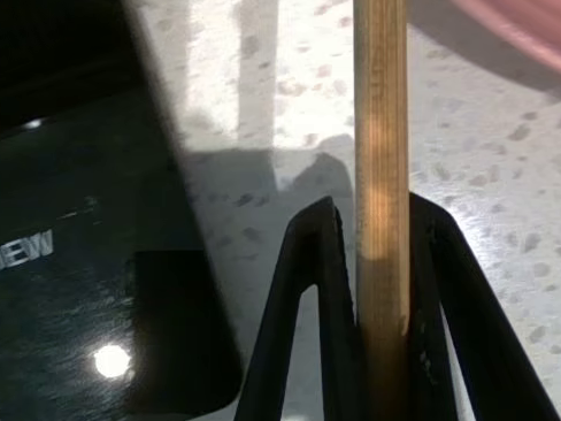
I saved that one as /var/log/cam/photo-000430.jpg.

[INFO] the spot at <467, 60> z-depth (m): 0.15
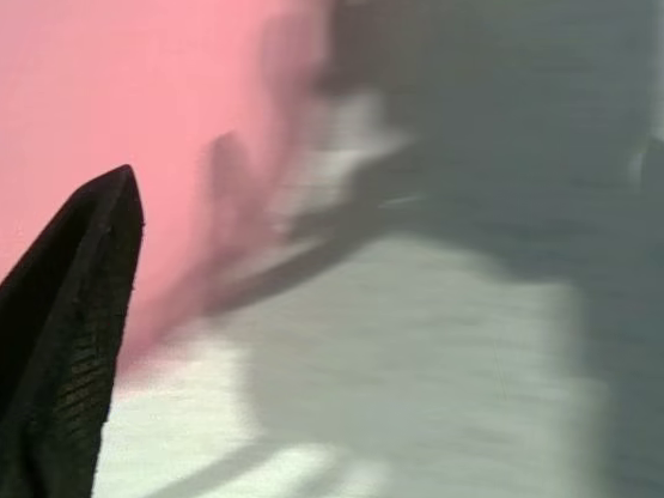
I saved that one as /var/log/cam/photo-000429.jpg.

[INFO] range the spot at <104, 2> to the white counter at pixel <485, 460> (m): 0.14
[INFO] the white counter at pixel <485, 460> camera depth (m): 0.17
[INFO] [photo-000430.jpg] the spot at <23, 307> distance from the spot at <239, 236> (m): 0.04
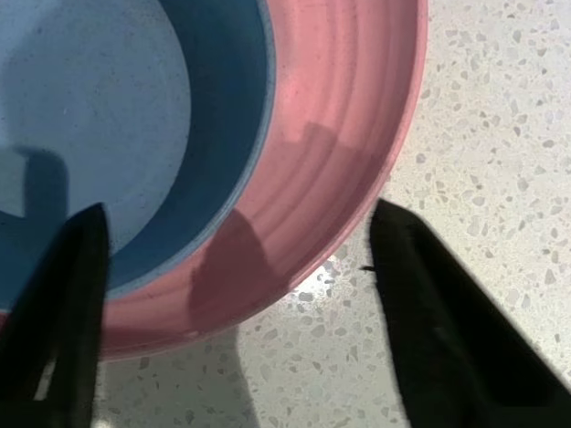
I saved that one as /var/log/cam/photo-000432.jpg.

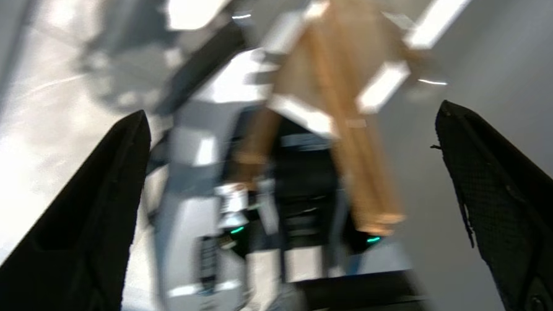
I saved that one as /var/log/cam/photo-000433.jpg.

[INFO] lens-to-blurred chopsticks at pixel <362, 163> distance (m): 0.22
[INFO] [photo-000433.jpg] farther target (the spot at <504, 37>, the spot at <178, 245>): spot at <178, 245>
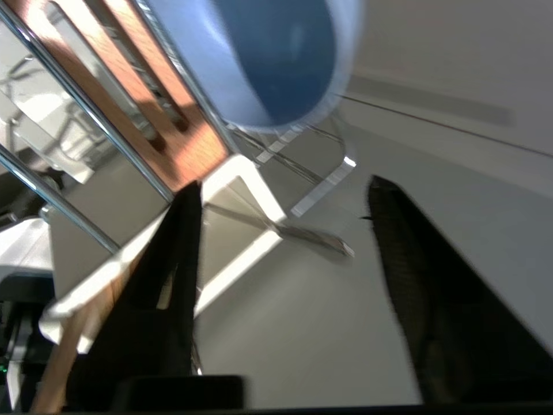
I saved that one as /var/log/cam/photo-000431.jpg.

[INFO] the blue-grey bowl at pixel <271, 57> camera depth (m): 0.21
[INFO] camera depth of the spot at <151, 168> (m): 0.20
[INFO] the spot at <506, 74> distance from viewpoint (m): 0.26
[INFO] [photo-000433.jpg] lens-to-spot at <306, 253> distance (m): 0.78
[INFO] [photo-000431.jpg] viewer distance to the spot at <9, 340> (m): 0.58
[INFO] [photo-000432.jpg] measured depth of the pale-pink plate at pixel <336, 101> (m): 0.19
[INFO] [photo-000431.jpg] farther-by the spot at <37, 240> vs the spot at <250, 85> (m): 0.27
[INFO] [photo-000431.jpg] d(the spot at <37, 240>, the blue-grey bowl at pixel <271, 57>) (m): 0.45
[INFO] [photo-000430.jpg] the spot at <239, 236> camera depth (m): 0.15
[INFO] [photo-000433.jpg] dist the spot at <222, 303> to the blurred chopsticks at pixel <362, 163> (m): 0.66
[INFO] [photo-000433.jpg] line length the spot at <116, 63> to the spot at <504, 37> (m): 0.72
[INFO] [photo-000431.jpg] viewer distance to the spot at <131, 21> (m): 0.17
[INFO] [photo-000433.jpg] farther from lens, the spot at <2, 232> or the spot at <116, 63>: spot at <2, 232>
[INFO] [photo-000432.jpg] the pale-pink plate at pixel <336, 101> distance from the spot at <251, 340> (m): 0.08
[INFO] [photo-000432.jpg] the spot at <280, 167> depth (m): 0.19
